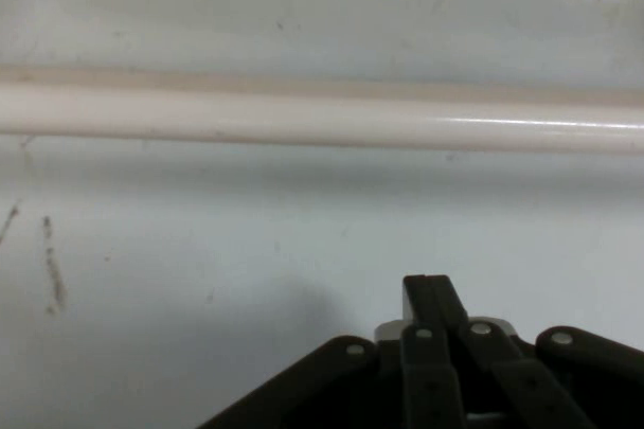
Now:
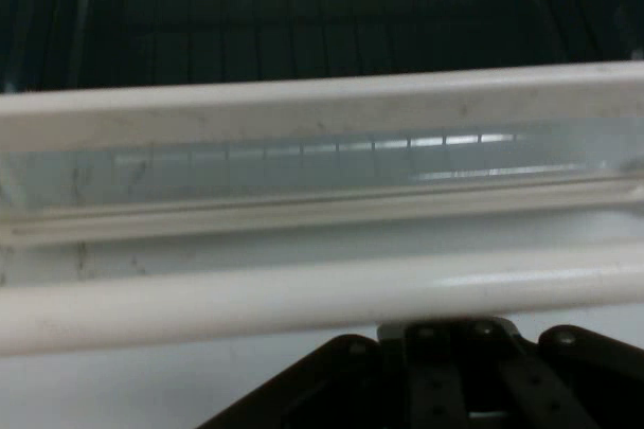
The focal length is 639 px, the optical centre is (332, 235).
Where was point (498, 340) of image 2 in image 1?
on the gripper
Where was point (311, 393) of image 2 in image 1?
moved
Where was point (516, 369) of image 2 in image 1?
on the gripper
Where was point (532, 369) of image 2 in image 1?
on the gripper
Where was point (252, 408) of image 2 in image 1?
on the gripper
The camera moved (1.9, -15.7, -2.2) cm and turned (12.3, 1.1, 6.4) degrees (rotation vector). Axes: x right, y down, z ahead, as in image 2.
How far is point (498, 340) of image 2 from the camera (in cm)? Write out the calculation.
Same point in image 1: it moves with the camera, so can't triangulate
Estimated depth ≈ 13.9 cm
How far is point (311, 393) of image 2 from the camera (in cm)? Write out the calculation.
Same point in image 1: it moved, so can't triangulate
Estimated depth ≈ 12.4 cm
